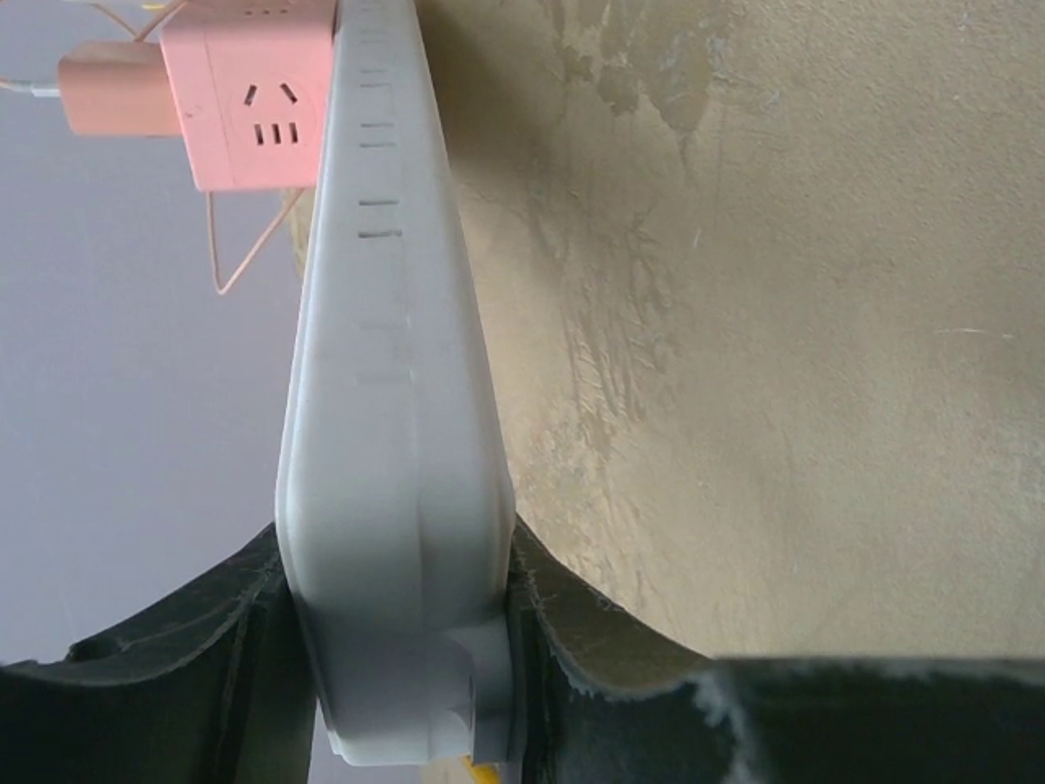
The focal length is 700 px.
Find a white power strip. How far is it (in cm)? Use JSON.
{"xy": [394, 485], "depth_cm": 8.9}
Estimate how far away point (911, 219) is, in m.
0.158
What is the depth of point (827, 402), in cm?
18.9
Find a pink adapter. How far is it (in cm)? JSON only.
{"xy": [244, 48], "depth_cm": 24.1}
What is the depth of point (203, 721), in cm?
6.4
